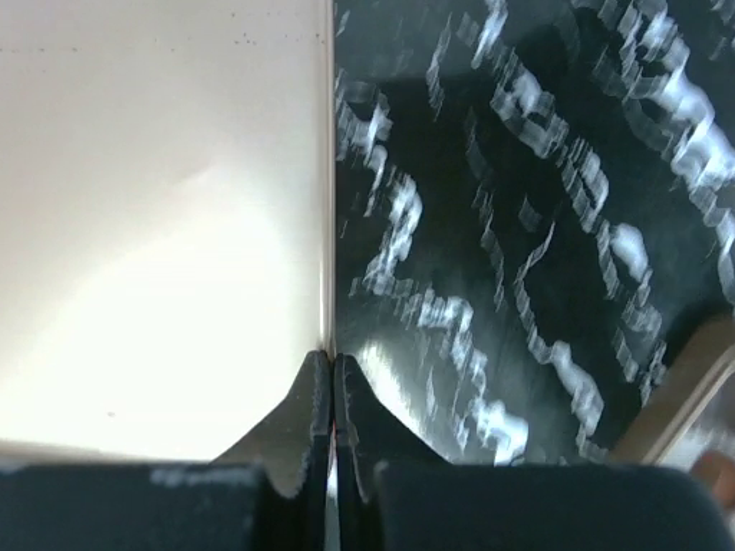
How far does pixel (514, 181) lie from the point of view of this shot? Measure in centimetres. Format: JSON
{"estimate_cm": 32.1}
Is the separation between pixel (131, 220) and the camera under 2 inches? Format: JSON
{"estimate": false}
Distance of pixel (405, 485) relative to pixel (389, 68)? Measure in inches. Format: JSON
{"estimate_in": 12.8}
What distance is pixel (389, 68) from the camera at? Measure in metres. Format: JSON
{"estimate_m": 0.331}
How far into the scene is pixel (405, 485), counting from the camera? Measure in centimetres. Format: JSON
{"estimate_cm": 3.3}
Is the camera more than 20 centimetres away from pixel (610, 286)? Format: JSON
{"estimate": true}
